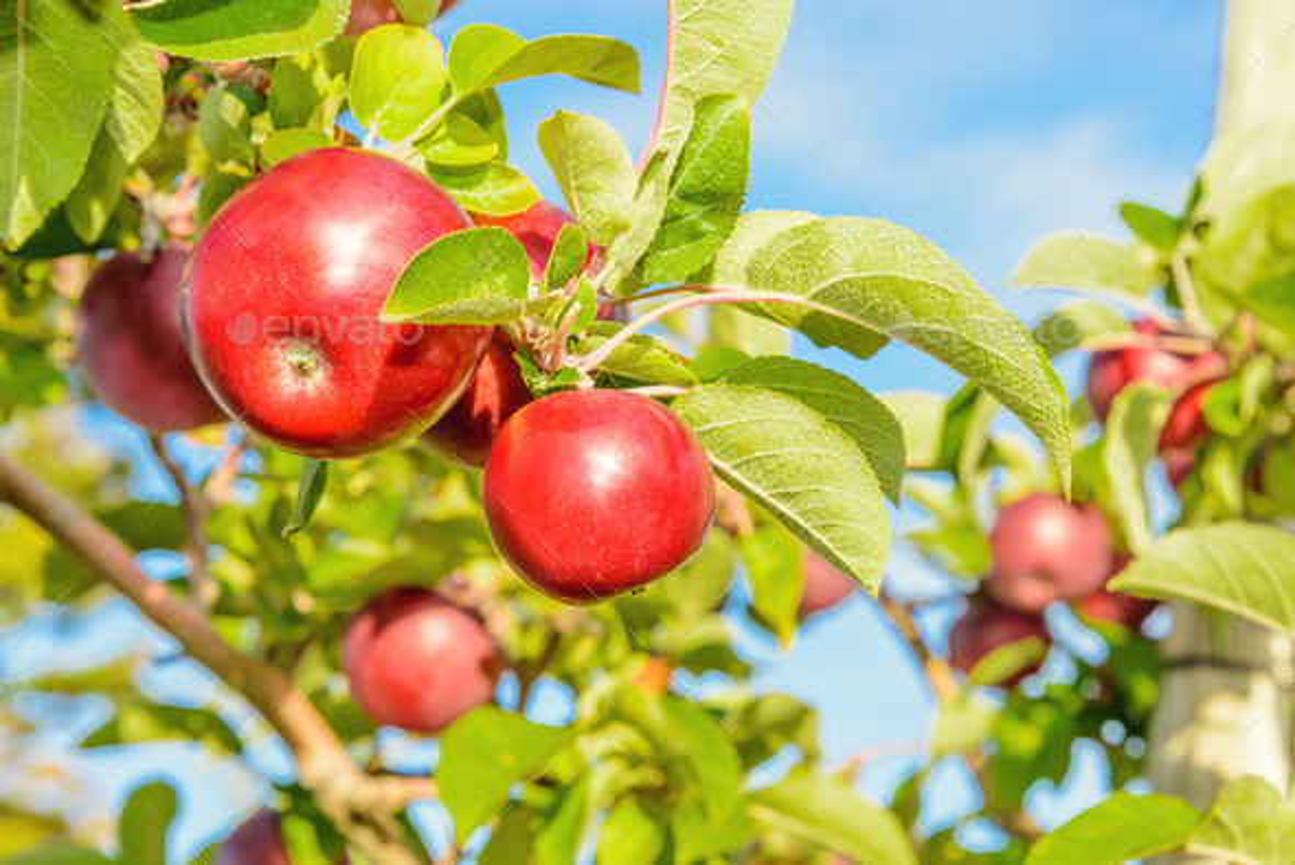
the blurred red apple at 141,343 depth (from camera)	0.59 meters.
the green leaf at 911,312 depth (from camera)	0.44 meters.
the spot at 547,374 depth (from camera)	0.46 meters.
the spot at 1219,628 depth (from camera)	0.79 meters.
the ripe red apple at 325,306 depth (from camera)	0.43 meters.
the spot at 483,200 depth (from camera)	0.48 meters.
